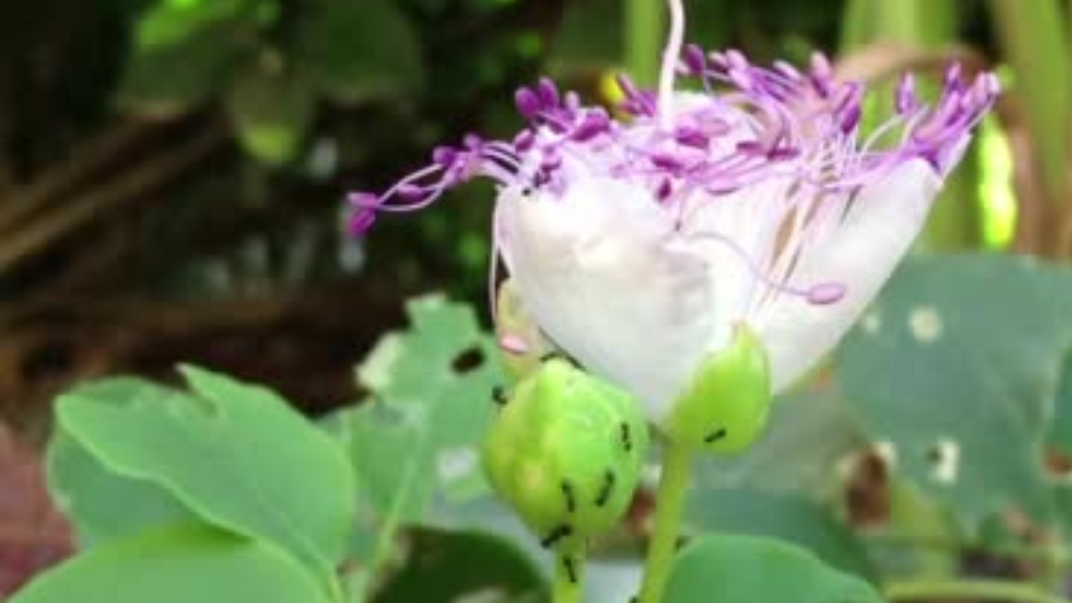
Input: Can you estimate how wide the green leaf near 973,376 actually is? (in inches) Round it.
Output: 1 inch
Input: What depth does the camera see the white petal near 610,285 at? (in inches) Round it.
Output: 8 inches
